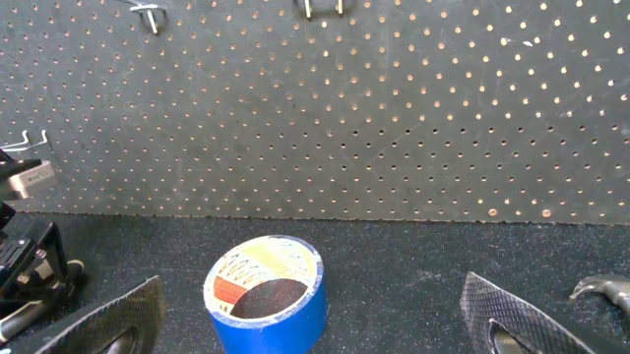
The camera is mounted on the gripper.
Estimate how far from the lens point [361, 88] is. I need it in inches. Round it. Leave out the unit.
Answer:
12
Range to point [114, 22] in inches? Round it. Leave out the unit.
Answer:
12
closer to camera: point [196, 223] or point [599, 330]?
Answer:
point [599, 330]
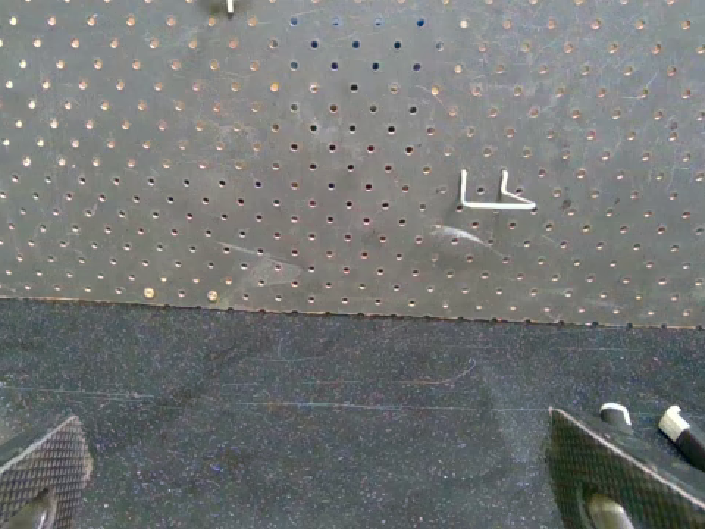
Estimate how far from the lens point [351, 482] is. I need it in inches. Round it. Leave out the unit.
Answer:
10
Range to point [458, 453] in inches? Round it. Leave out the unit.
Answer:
11
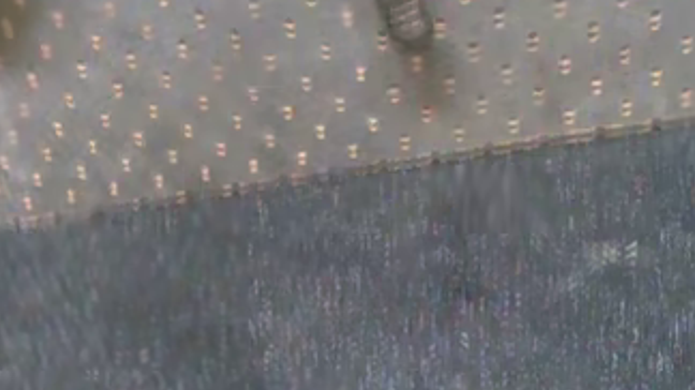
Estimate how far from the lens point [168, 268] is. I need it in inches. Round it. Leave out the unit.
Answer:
13
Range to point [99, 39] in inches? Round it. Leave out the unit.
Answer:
13
